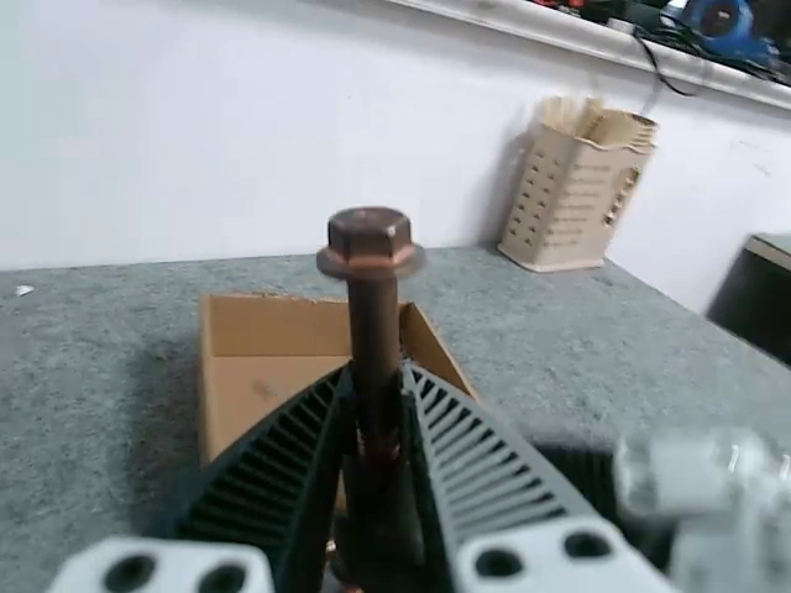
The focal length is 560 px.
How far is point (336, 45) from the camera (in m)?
0.470
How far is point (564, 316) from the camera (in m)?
0.575
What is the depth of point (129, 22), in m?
0.381
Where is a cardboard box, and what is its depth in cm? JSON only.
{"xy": [267, 345], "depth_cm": 39.4}
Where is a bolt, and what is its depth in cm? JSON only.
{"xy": [372, 252], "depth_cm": 10.6}
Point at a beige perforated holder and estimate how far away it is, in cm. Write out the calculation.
Location: (588, 155)
Edge pixels: (554, 269), (602, 109)
Size in the image = √((602 - 554)² + (269 - 109)²) = 167 px
Actual size ≈ 19.8 cm
Depth = focal length × actual size / size in the image = 560 × 19.8 / 167 = 66.4 cm
